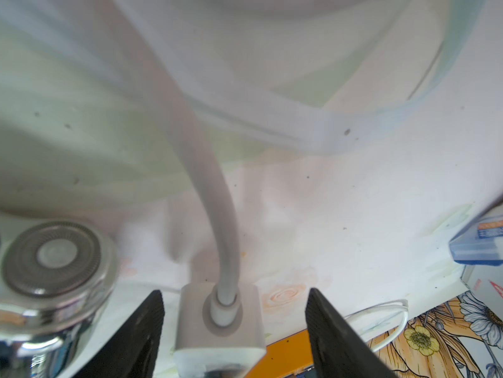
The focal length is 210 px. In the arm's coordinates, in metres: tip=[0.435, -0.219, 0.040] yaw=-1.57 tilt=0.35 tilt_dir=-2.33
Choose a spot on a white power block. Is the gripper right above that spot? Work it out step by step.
White power block: pixel (217, 349)
Spot straight below the gripper: (237, 302)
Gap right in the image ≈ -0.012 m
Gap up in the image ≈ -0.002 m
Image right, in the arm's axes = (cos(yaw), sin(yaw)) = (cos(-1.57), sin(-1.57)) = (0.001, -1.000)
Image up, in the arm's axes = (-sin(yaw), cos(yaw)) = (1.000, 0.001)
Move = gap right * image right + gap up * image up = -0.012 * (0.001, -1.000) + (-0.002) * (1.000, 0.001) = (-0.002, 0.012) m
New position = tip + move = (0.435, -0.219) + (-0.002, 0.012) = (0.433, -0.207) m
Length of the move = sqrt((-0.002)^2 + 0.012^2) = 0.012 m
Lined up (within 0.02 m)? 0.012 < 0.02, so yes
